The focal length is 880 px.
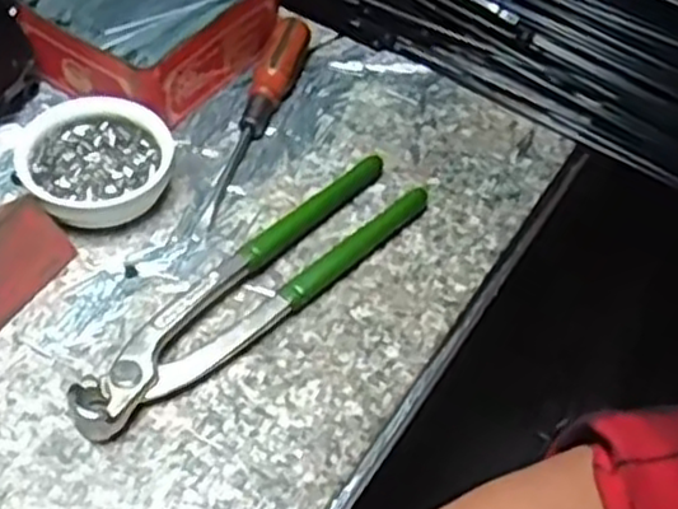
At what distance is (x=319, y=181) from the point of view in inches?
18.10

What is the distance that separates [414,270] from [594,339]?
55.1 cm

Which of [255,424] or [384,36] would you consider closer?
[255,424]

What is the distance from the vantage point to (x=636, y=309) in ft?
2.94

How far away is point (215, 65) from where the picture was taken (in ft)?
1.57

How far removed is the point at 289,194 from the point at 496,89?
0.15 metres

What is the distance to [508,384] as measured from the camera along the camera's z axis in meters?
0.95

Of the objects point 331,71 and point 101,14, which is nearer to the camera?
point 101,14

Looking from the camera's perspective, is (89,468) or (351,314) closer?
(89,468)

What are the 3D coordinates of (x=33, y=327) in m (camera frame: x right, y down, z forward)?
(-0.135, 0.032, 0.387)

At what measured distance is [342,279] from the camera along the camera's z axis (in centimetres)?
41.9

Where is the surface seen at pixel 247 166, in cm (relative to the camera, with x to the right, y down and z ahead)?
(-4.8, -4.6, 46.1)

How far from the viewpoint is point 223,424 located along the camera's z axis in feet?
1.20

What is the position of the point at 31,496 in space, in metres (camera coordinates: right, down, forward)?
(-0.119, 0.094, 0.338)

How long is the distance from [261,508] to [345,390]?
6.4 cm

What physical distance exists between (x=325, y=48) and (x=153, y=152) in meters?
0.14

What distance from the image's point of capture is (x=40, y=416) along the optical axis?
35.9 centimetres

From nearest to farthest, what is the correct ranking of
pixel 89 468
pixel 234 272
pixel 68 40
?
pixel 89 468
pixel 234 272
pixel 68 40

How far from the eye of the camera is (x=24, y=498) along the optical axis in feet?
1.11

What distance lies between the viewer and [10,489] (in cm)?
33.9

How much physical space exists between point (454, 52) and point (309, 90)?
0.09m

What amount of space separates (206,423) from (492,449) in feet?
2.13

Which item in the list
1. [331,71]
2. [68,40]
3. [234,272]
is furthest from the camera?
[331,71]
